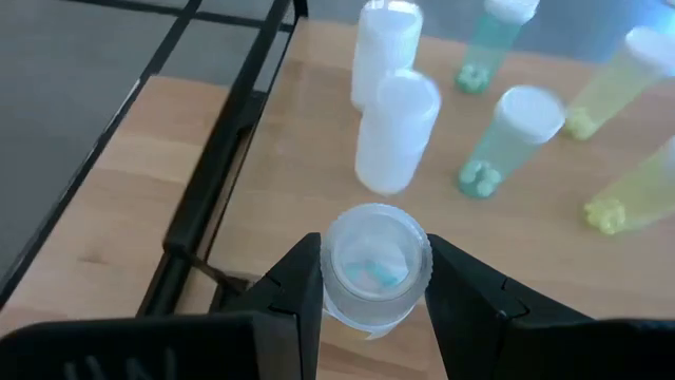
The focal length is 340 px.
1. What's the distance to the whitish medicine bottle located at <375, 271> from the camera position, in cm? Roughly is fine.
9 centimetres.
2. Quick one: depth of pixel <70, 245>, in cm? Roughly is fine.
It's about 31 centimetres away.
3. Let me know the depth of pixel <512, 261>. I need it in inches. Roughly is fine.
I'd say 7 inches.
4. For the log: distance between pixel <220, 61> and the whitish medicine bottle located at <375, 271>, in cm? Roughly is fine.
Just about 173 centimetres.
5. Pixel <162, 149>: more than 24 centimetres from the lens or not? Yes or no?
Yes
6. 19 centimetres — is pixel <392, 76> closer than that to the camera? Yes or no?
Yes
